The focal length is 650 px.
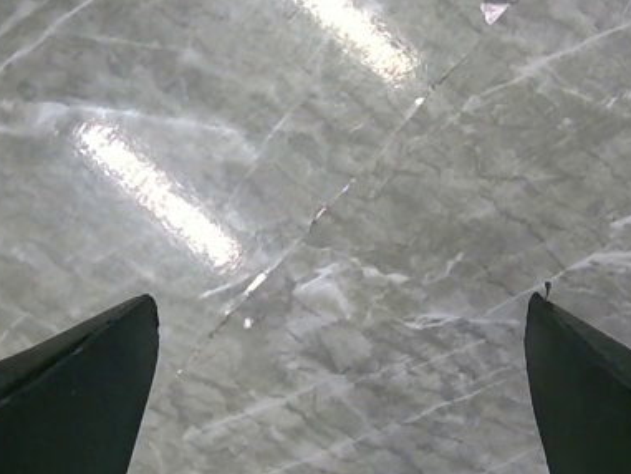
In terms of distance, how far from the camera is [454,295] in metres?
0.262

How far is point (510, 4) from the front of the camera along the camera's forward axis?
0.801ft

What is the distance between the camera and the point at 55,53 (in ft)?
0.907

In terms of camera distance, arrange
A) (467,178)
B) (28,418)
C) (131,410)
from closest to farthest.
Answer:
(28,418), (131,410), (467,178)

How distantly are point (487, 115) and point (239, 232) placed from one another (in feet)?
0.365

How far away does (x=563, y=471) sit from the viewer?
118mm

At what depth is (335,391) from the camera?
0.275 metres

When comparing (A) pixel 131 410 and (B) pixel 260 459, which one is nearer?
(A) pixel 131 410

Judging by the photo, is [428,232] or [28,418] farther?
[428,232]

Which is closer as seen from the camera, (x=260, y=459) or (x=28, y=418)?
(x=28, y=418)

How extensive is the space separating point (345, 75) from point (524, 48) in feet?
0.230

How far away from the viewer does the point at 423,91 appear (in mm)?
254

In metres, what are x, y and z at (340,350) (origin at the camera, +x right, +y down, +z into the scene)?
(0.011, 0.047, 0.272)

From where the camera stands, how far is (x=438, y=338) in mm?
265

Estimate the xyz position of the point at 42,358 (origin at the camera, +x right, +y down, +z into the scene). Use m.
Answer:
(-0.044, 0.020, 0.109)

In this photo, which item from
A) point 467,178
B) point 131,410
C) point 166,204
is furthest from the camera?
point 166,204

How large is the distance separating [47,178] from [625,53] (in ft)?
0.788

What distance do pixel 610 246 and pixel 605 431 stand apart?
0.558 ft

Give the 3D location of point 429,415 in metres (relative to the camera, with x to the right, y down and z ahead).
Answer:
(0.048, 0.074, 0.270)

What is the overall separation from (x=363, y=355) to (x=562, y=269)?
0.088 meters

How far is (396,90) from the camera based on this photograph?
255mm

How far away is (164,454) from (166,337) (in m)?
0.054

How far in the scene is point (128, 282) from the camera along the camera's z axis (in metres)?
0.284
